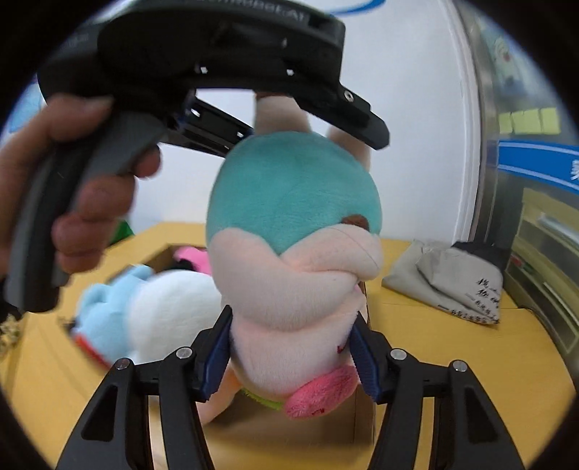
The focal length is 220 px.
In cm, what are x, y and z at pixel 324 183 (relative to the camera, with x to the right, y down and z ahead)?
(1.5, -3.0, 9.5)

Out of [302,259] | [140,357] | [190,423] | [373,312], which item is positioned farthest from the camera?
[373,312]

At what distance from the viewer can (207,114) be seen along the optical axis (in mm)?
117

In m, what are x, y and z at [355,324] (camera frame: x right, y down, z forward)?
(0.031, 0.035, 0.099)

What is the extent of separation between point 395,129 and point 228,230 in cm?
74.6

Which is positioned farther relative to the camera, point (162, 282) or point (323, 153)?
point (162, 282)

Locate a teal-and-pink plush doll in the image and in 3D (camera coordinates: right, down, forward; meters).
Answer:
[293,203], at (0.001, -0.020, 0.094)

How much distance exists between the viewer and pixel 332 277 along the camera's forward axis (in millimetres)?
91

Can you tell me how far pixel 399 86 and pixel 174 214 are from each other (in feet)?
3.577

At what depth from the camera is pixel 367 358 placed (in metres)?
0.077

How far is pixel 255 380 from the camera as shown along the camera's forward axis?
0.311 feet

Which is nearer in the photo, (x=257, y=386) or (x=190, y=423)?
(x=190, y=423)

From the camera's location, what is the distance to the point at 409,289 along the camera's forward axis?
43.6 centimetres

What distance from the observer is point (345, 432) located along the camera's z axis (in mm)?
186

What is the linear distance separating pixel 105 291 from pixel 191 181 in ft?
2.340

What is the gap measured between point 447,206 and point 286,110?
2.621 feet

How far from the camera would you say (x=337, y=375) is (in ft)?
0.322

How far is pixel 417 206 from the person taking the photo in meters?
0.690
